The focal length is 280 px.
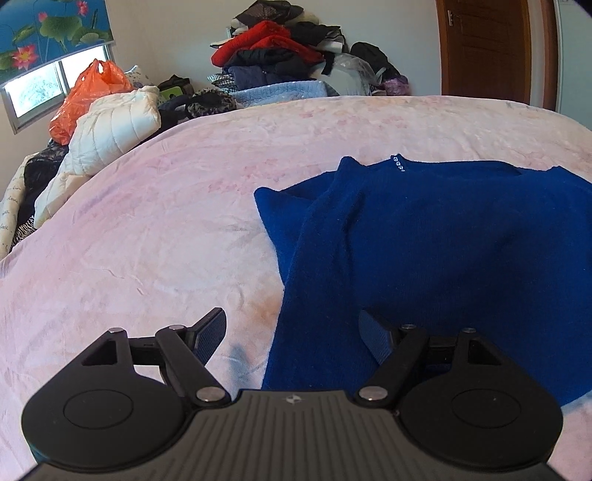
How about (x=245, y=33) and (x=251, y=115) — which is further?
(x=245, y=33)

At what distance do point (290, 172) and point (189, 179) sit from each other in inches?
6.02

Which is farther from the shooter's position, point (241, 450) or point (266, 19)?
point (266, 19)

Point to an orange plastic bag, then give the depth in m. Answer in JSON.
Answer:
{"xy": [88, 96], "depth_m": 0.681}

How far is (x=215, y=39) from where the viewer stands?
6.359 ft

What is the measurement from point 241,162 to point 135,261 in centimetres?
20.6

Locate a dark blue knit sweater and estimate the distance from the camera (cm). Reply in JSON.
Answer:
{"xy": [437, 236], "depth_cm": 18.6}

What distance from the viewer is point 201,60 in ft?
6.903

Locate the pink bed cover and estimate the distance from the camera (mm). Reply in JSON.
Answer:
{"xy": [147, 229], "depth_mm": 294}

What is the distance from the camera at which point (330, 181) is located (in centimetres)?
28.1

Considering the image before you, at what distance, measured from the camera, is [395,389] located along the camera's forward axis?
2.36 inches

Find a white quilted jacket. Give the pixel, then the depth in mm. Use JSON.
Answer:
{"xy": [110, 129], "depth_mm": 569}

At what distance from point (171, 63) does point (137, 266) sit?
9.444 feet

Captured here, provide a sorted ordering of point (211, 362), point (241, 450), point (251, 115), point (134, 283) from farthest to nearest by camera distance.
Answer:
point (251, 115)
point (134, 283)
point (211, 362)
point (241, 450)

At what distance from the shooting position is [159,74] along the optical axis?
7.306 ft

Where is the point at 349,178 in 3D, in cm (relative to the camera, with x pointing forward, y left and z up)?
(27.1, -5.8, 6.9)

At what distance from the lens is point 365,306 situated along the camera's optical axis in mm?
163

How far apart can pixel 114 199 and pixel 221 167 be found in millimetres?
197

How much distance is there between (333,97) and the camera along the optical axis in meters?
0.610

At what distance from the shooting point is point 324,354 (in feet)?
0.477

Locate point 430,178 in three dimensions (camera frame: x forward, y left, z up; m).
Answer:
(0.256, -0.143, 0.070)
